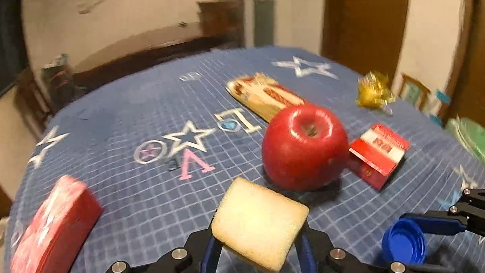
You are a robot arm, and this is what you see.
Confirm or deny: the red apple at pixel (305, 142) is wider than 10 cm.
No
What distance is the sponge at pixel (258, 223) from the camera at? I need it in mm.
85 mm from the camera.
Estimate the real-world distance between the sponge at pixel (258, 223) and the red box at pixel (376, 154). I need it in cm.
Around 16.2 cm.
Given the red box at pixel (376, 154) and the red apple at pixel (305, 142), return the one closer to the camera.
Should be the red apple.
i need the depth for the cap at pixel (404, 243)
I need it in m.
It's about 0.119 m away.
